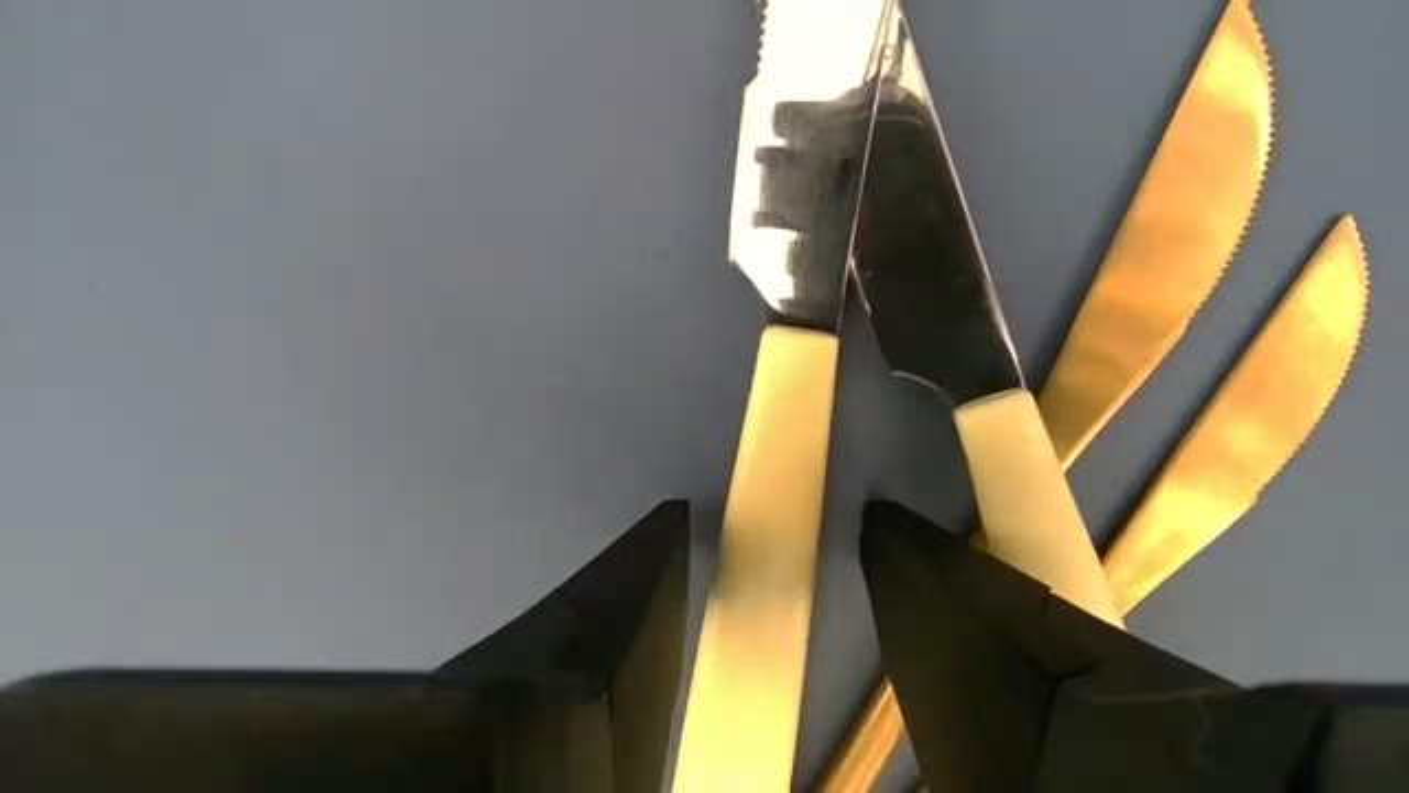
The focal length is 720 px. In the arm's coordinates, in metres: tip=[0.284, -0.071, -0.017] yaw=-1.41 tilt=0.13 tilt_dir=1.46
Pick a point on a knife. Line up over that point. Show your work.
Knife: at (758, 507)
Where the gripper would land: (777, 528)
Gap right in the picture ~ -0.003 m
Gap up in the picture ~ 0.009 m
Picture right, in the arm's axes = (cos(yaw), sin(yaw)) = (cos(-1.41), sin(-1.41)) = (0.160, -0.987)
Picture up, in the arm's axes = (-sin(yaw), cos(yaw)) = (0.987, 0.160)
Move = gap right * picture right + gap up * picture up = -0.003 * (0.160, -0.987) + 0.009 * (0.987, 0.160) = (0.008, 0.004) m
Target = tip + move = (0.284, -0.071) + (0.008, 0.004) = (0.292, -0.067) m
Length of the move = sqrt(0.008**2 + 0.004**2) = 0.009 m
Lined up before moving (within 0.02 m)? 0.009 < 0.02, so yes
